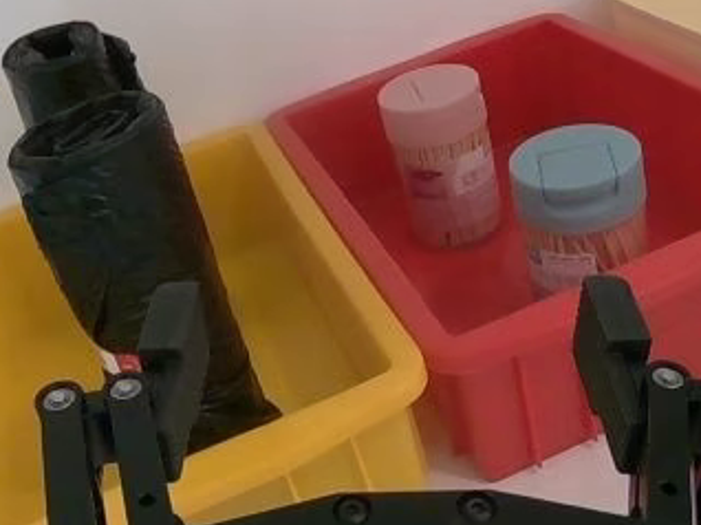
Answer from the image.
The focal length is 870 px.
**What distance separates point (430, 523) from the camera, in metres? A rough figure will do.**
0.12

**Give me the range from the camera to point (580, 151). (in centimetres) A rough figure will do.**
33

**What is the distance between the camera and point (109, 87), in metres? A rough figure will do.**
0.34

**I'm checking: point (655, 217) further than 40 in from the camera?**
No.

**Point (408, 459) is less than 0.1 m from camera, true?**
No.

